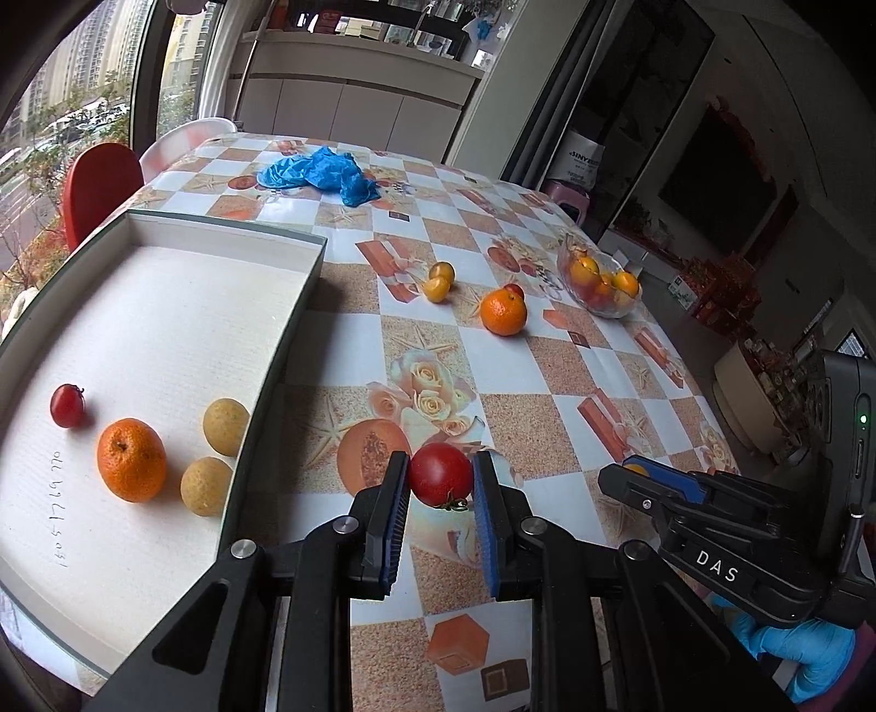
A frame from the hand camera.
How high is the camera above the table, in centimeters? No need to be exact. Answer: 17
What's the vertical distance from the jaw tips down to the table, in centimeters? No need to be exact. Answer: 5
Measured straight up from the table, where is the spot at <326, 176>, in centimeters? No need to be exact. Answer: 2
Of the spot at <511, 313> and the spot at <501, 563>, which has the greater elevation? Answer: spot at <501, 563>
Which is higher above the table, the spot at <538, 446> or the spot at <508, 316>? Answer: spot at <508, 316>
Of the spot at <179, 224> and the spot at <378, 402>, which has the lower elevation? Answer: spot at <378, 402>
